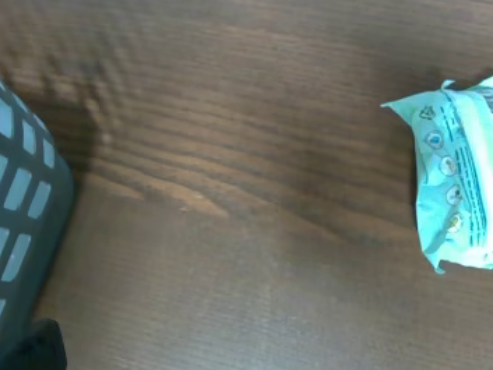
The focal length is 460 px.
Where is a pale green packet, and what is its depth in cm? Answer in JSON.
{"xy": [481, 229], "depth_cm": 24.7}
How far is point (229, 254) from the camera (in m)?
0.29
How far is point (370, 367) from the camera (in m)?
0.27
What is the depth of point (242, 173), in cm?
30.7
